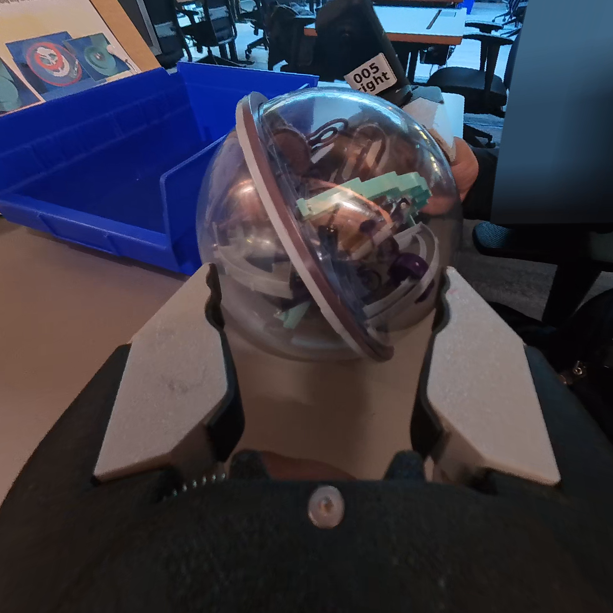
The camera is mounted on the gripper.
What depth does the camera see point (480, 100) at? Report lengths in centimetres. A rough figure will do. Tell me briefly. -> Point (480, 100) appears at a camera distance of 162 centimetres.
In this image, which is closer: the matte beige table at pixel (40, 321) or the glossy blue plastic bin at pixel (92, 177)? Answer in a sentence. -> The nearer to the camera, of the matte beige table at pixel (40, 321) and the glossy blue plastic bin at pixel (92, 177), is the matte beige table.
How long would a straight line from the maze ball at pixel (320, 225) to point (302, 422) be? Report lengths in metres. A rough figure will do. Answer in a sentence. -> The straight-line distance between the maze ball at pixel (320, 225) and point (302, 422) is 0.14 metres.
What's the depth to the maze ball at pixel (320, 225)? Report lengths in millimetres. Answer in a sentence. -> The maze ball at pixel (320, 225) is at a depth of 115 millimetres.
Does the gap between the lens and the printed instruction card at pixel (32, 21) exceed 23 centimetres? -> Yes
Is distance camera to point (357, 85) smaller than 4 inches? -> No
